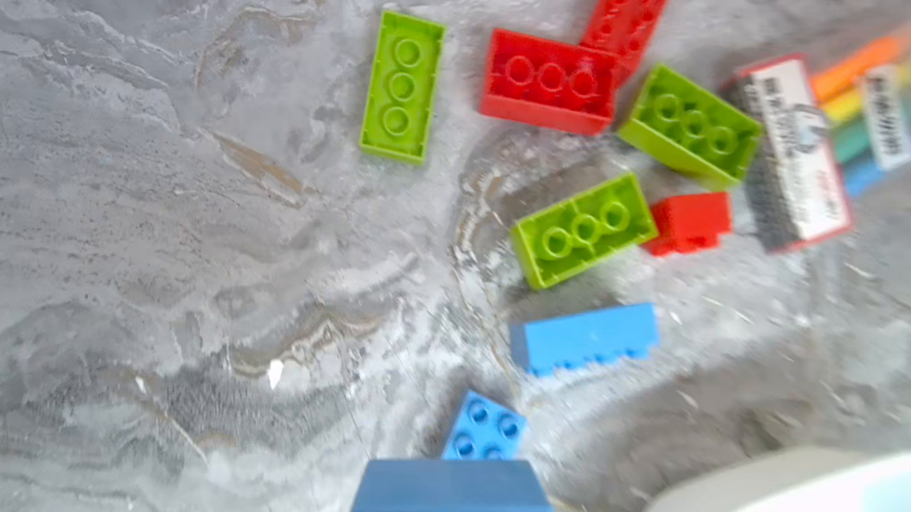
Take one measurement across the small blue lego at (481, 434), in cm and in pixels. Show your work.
True size ≈ 3.3 cm
Edge pixels: (454, 423), (517, 450)
Apparent size = √((517 − 454)² + (450 − 423)²) = 69 px
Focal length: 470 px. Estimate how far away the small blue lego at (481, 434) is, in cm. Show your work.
Distance = focal length × true size ÷ apparent size = 470 × 3.3 ÷ 69 = 22.5 cm
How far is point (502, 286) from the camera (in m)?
0.248
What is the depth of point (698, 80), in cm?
26.3
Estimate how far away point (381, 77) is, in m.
0.235
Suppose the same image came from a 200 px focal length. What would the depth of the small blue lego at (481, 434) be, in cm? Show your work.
Distance = focal length × true size ÷ apparent size = 200 × 3.3 ÷ 69 = 9.6 cm
